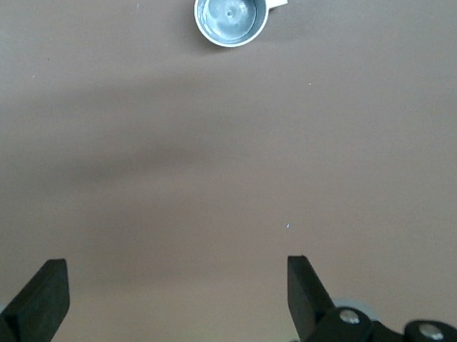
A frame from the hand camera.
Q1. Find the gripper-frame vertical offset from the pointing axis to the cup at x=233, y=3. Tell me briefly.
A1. Move 0.185 m up.

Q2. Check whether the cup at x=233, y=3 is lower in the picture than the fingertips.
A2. No.

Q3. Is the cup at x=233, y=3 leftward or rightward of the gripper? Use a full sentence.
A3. To reach the cup at x=233, y=3, the hand has to go right.

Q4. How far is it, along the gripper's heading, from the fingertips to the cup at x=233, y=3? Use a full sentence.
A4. The forward distance from the fingertips along the gripper's axis to the cup at x=233, y=3 is 0.351 m.

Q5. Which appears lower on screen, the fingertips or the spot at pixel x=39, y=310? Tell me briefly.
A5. In the shot, the spot at pixel x=39, y=310 appears lower than the fingertips.

